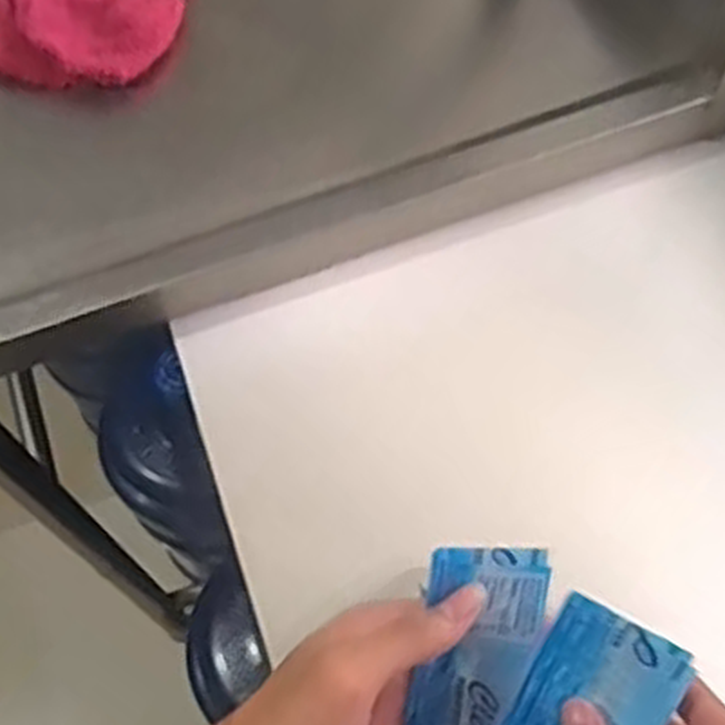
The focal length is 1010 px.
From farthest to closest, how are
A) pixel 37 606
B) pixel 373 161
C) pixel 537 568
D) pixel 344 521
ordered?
pixel 37 606
pixel 373 161
pixel 344 521
pixel 537 568

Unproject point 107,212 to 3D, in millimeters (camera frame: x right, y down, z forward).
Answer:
(-170, -100, 678)

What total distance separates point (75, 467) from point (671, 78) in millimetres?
1031

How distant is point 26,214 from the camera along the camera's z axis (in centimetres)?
68.8

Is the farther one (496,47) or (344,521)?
(496,47)

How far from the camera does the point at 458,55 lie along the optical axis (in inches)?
31.87

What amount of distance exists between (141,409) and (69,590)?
58.2 centimetres

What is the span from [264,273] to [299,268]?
0.075ft

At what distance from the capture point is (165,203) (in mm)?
671

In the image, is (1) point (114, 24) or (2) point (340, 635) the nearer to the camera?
(2) point (340, 635)

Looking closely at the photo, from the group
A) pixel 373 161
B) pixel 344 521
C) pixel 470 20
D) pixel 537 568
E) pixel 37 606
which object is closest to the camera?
pixel 537 568

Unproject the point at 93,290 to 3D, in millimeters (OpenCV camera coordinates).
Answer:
(-172, -46, 645)

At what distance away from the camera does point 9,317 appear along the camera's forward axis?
0.637 meters

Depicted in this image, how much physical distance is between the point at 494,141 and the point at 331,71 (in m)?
0.138

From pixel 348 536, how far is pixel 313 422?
74 mm

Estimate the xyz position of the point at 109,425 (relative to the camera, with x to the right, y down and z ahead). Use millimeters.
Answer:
(-294, 74, 1170)

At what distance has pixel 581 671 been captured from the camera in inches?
14.22

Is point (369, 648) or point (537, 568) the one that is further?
point (537, 568)

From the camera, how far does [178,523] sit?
1190 millimetres

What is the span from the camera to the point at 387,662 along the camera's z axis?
352 mm

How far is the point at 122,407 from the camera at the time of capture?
3.812ft

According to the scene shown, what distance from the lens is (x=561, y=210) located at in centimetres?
68.5

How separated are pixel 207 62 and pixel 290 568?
14.40 inches
